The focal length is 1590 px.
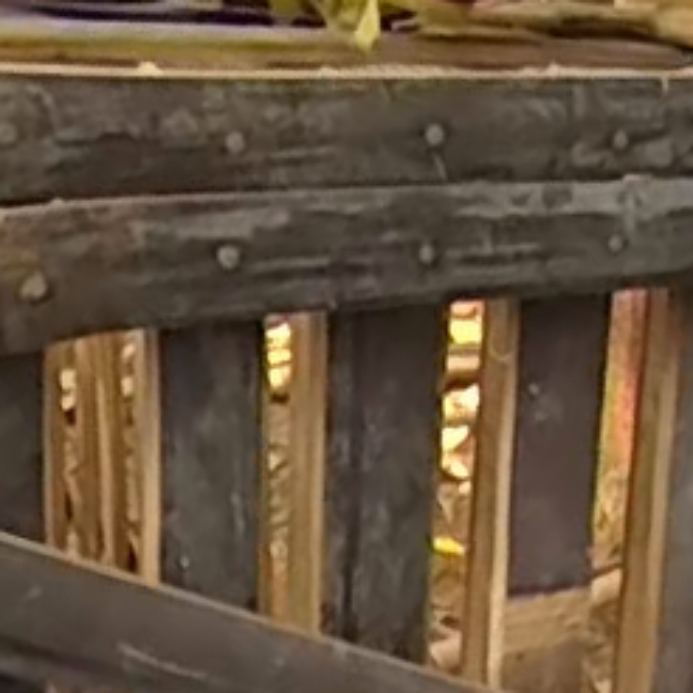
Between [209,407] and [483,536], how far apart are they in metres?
0.093

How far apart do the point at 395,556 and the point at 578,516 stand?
5.6cm

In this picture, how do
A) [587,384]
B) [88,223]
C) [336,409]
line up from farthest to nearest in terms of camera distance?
[587,384] → [336,409] → [88,223]

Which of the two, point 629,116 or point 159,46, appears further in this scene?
point 629,116

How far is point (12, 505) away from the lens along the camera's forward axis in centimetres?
32.4

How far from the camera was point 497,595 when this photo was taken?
0.398m

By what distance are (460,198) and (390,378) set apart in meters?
0.044

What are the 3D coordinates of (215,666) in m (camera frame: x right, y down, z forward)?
(-0.027, 0.067, 0.333)

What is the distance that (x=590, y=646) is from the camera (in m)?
0.409

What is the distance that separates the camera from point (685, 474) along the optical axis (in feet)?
1.382

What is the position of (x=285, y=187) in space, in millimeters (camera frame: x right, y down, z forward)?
(-12, -33, 331)

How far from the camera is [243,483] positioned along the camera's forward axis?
349mm

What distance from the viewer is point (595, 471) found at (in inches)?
15.94

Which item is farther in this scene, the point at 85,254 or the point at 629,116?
the point at 629,116

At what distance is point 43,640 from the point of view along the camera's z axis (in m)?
0.314

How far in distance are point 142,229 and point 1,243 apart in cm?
2.8

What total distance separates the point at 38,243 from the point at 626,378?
6.52 inches

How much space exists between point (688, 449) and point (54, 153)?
197 mm

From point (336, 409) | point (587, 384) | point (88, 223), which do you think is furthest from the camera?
point (587, 384)

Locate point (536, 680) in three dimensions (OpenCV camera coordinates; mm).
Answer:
(49, 86, 404)

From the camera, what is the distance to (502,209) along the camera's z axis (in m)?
0.357

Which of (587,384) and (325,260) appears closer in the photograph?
(325,260)

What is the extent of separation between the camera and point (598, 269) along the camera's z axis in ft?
1.238
